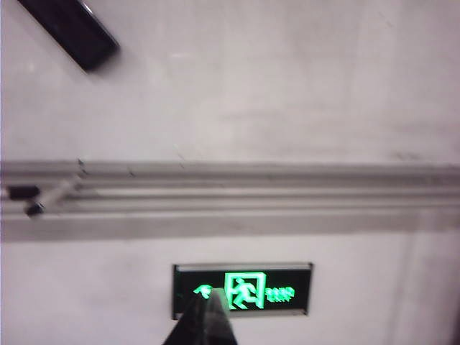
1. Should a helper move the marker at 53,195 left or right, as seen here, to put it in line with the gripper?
right
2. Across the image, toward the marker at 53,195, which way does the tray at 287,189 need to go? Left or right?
left
